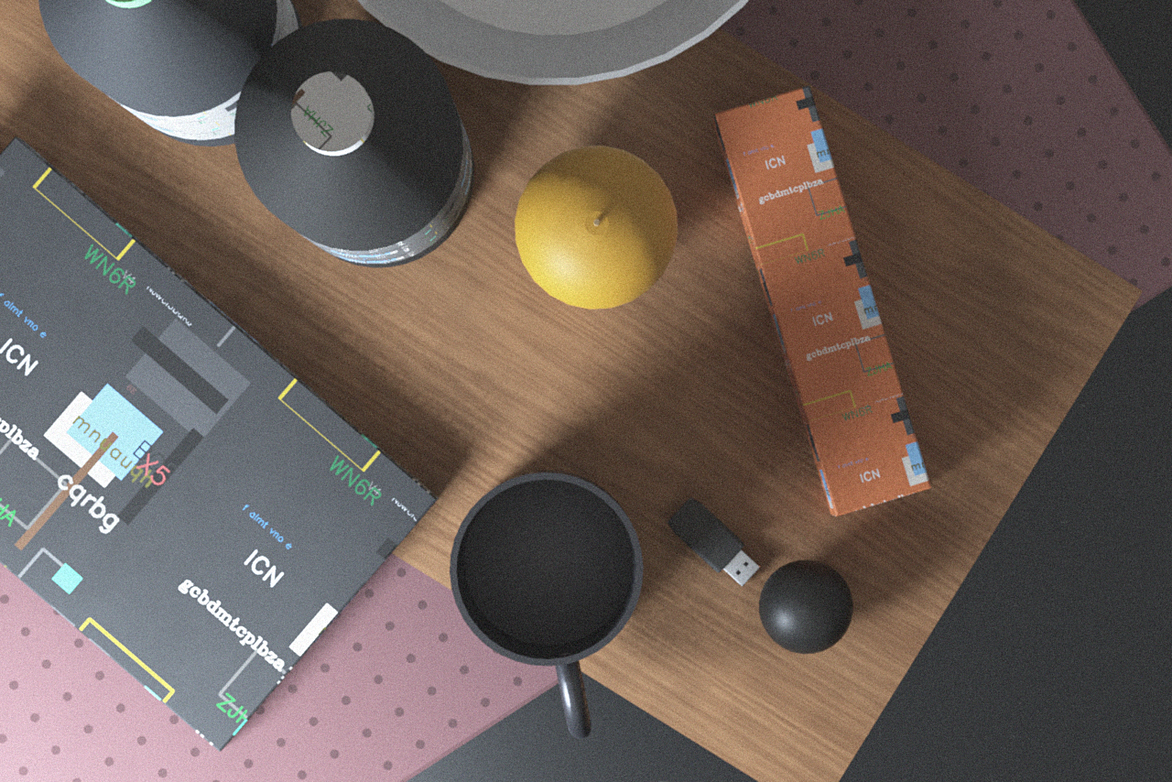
Next, the distance between the plug seen at (x=712, y=540) and point (x=783, y=95).

21 centimetres.

So which is further, the plug seen at (x=712, y=540) or the bottle seen at (x=355, y=142)?

The plug.

depth from camera for point (x=629, y=60)

160 centimetres.

How far away does the box seen at (x=820, y=301) sit from the point where this was shot?

160 centimetres.

Is point (x=521, y=5) further away from the camera than point (x=421, y=94)?

Yes.

